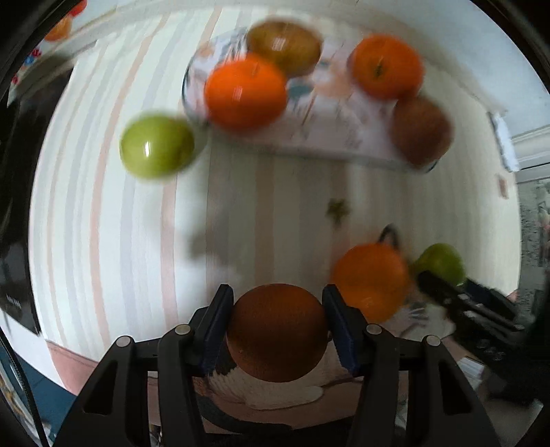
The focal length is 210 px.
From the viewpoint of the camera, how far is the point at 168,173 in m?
0.128

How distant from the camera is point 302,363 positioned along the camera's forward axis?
0.287 feet

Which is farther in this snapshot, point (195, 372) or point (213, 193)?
point (213, 193)

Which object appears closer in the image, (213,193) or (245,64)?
(245,64)

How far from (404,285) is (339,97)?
0.183 metres

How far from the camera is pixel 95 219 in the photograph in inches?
5.64

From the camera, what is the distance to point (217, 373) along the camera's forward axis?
0.158 metres

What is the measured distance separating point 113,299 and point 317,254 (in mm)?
192

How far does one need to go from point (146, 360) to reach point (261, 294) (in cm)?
6.4

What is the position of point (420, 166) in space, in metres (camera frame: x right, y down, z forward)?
(0.136, -0.062, 0.159)

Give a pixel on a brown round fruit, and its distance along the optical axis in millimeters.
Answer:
[277, 332], 88 millimeters

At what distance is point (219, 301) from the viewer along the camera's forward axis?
0.096 metres

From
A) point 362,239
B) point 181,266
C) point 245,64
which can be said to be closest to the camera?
point 245,64

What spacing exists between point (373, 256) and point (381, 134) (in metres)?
0.128

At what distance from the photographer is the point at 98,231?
144 mm

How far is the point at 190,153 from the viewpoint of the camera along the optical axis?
13.7 centimetres

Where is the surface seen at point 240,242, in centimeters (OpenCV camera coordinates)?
(-2.8, 0.8, 16.4)

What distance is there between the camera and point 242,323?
94 millimetres
